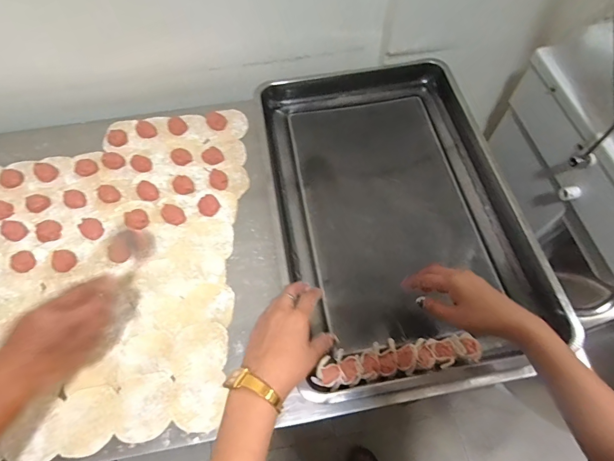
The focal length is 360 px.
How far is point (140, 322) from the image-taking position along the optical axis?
0.54 metres

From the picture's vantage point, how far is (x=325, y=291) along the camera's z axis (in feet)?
1.84

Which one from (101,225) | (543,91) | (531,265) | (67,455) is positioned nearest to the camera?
(67,455)

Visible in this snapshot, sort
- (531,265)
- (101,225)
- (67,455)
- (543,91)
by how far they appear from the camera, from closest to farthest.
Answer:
(67,455) < (531,265) < (101,225) < (543,91)

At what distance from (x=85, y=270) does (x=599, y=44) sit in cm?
87.5

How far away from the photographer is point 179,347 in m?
0.53

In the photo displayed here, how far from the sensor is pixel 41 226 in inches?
24.20

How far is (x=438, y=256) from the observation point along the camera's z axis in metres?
0.59

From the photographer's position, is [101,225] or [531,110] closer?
[101,225]

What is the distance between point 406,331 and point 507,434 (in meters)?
0.84

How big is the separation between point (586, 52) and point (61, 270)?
912mm

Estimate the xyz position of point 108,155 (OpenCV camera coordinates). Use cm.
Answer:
(-36.7, -13.9, 67.8)

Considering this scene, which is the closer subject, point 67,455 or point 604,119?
point 67,455

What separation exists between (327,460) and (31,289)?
3.118 ft

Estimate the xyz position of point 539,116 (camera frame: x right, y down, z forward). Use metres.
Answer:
(0.457, -0.224, 0.708)

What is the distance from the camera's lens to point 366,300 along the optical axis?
1.815 ft

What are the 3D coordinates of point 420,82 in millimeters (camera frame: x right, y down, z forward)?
(233, -303, 739)

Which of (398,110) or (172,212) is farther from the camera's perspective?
(398,110)

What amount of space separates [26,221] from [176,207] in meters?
0.25

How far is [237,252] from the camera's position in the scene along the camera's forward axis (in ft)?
1.95

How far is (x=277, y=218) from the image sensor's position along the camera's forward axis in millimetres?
579

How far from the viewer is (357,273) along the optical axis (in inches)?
22.73

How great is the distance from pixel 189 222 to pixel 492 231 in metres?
0.51
